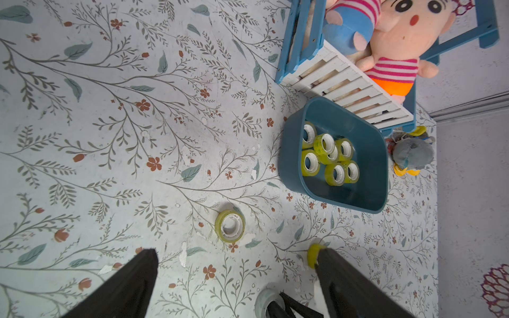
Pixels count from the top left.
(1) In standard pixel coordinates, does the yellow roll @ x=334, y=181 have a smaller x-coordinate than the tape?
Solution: No
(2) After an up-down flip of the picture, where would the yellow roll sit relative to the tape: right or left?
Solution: Right
